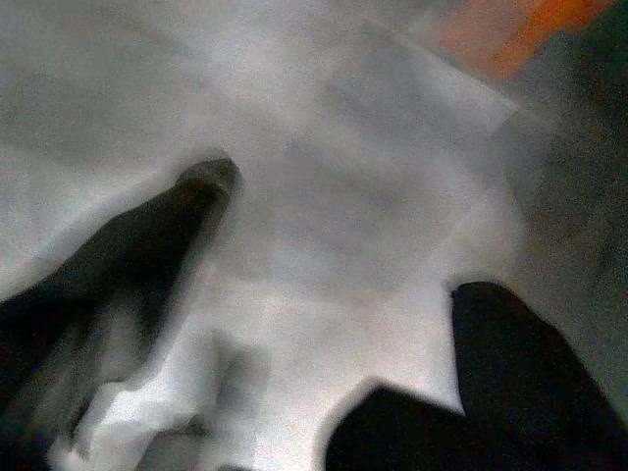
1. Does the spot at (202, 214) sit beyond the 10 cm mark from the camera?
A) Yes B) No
B)
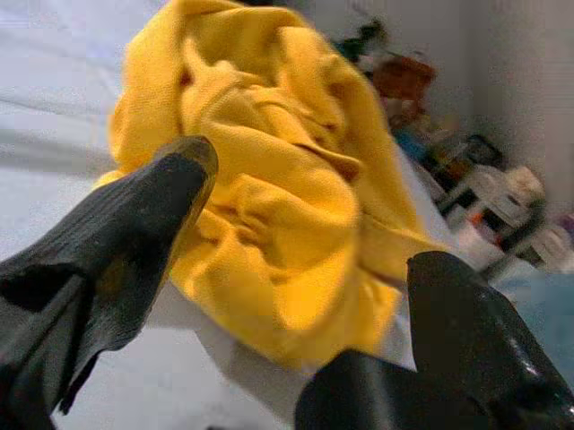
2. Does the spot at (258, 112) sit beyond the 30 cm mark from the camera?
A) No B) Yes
A)
